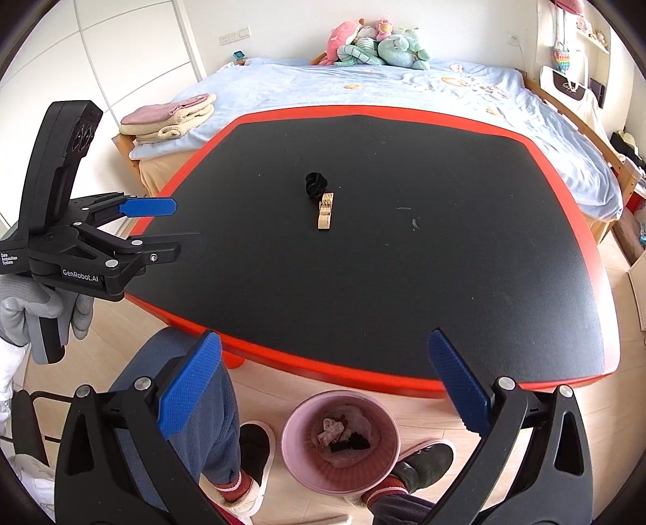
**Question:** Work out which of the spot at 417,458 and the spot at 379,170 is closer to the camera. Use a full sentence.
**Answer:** Weighing the spot at 417,458 against the spot at 379,170 for camera distance, the nearer is the spot at 379,170.

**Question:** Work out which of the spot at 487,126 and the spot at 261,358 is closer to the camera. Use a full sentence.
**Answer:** Weighing the spot at 487,126 against the spot at 261,358 for camera distance, the nearer is the spot at 261,358.

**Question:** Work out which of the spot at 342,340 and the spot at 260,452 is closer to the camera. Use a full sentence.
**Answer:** Weighing the spot at 342,340 against the spot at 260,452 for camera distance, the nearer is the spot at 342,340.

